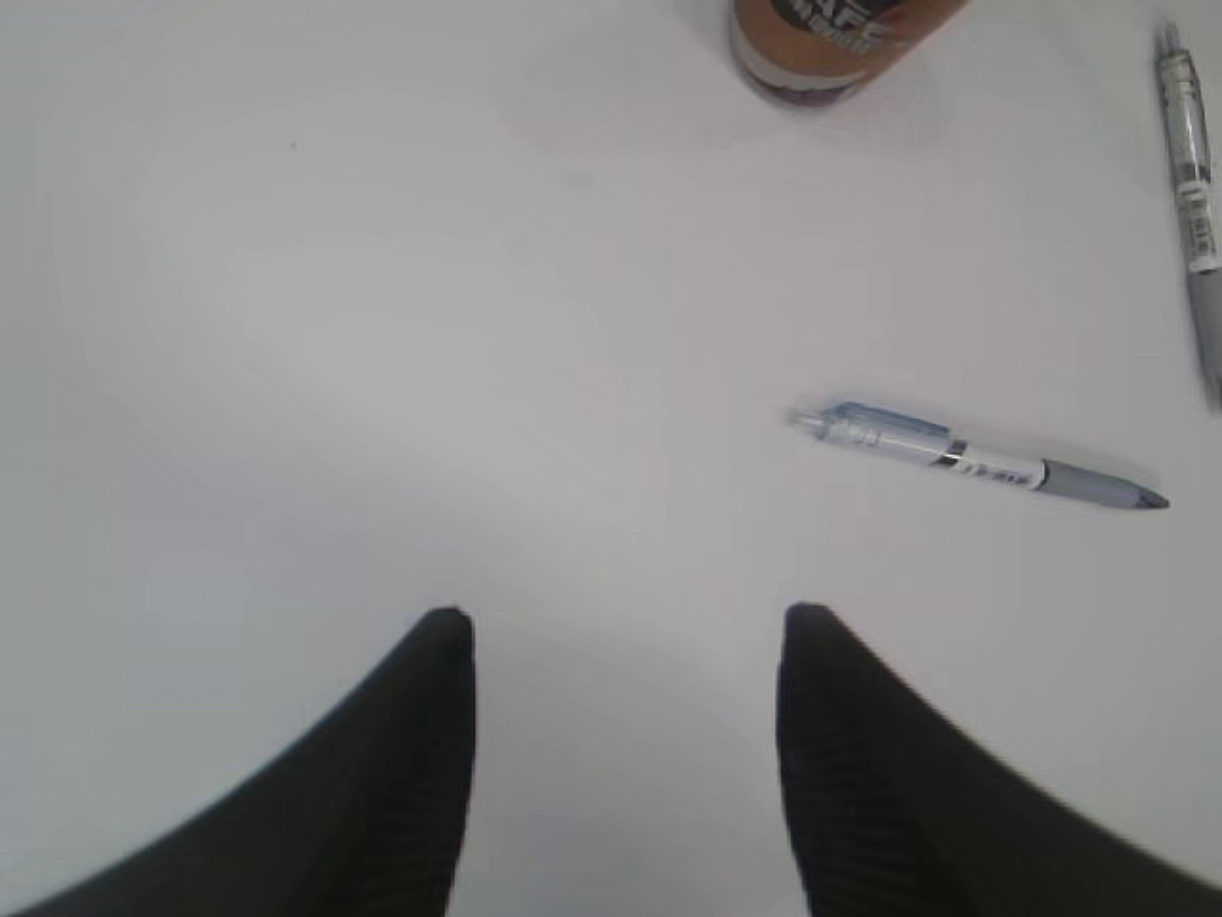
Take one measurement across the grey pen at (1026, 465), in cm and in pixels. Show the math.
True size ≈ 14.0 cm
Opposite edges: (793, 410), (1166, 499)
Size in the image = √((1166 - 793)² + (499 - 410)²) = 383 px
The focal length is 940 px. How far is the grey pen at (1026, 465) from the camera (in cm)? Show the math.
Distance from the camera = focal length × true size / size in the image = 940 × 14.0 / 383 = 34.4 cm
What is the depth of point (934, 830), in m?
0.072
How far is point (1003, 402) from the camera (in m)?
0.329
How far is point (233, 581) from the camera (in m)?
0.274
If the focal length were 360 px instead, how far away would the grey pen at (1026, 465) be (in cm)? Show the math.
Distance from the camera = focal length × true size / size in the image = 360 × 14.0 / 383 = 13.2 cm
